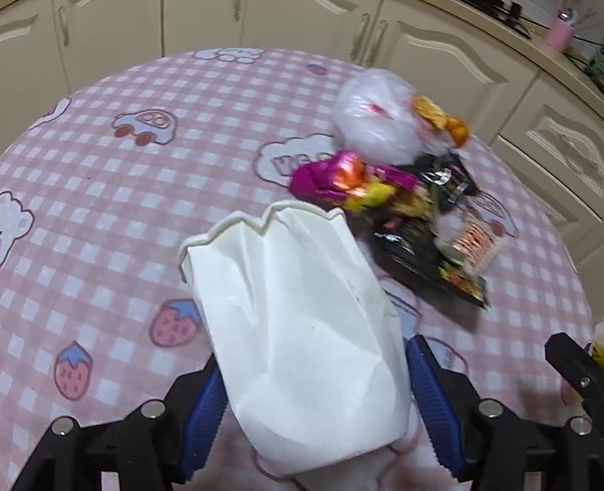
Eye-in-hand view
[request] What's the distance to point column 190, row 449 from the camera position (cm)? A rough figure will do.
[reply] around 6 cm
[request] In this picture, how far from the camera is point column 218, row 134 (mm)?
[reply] around 246 mm
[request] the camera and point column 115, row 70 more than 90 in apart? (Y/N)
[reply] N
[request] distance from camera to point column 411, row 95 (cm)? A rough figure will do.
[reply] around 25 cm
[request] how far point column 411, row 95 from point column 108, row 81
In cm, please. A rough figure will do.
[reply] around 30 cm
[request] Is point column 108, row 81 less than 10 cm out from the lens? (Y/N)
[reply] N
